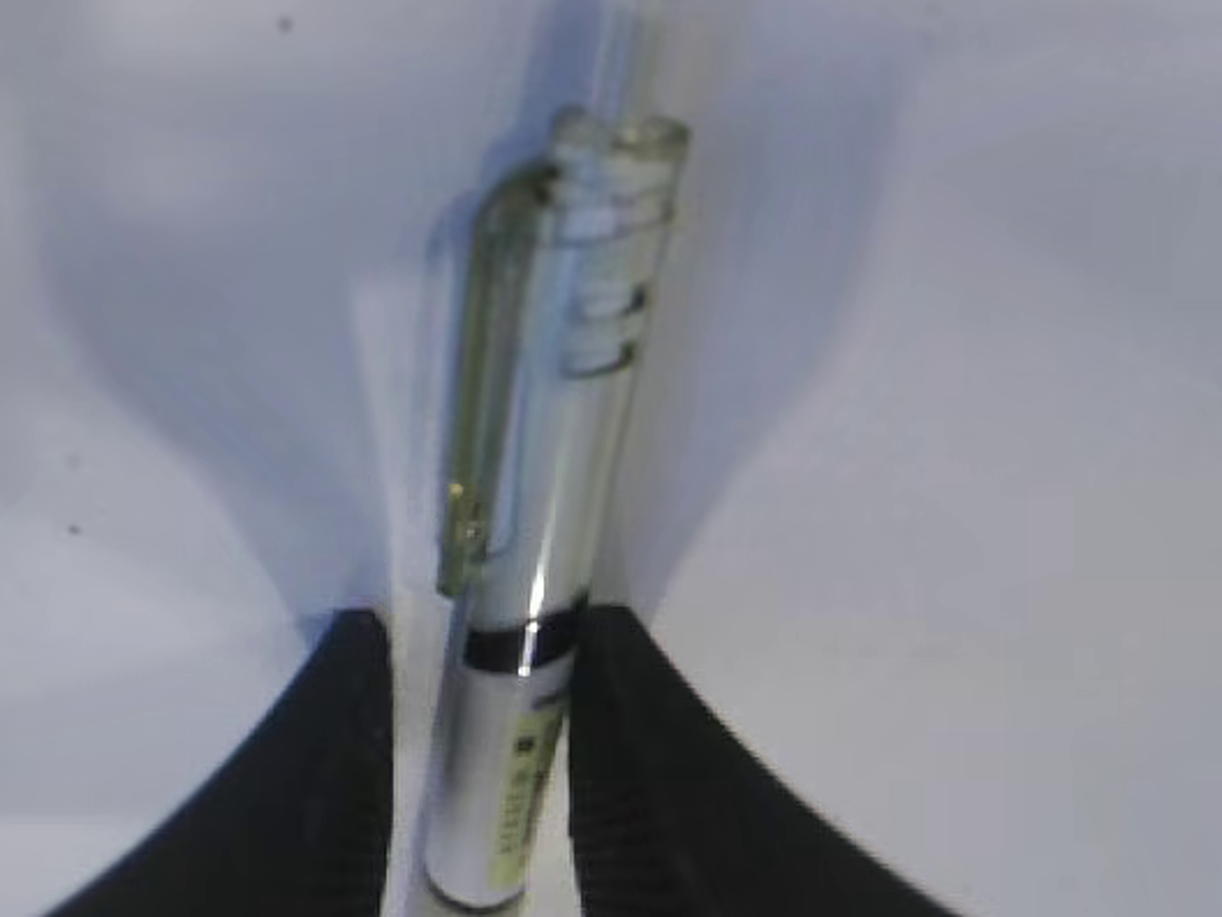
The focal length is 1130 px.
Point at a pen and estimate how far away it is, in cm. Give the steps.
Location: (570, 232)
Endpoints: (454, 418), (617, 454)
Size in the image = √((617 − 454)² + (454 − 418)²) = 167 px
Physical size ≈ 1.5 cm
Distance = focal length × physical size ÷ size in the image = 1130 × 1.5 ÷ 167 = 10.1 cm
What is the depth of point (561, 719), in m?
0.12
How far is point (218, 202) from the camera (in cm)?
9.5
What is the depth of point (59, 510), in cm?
10.9
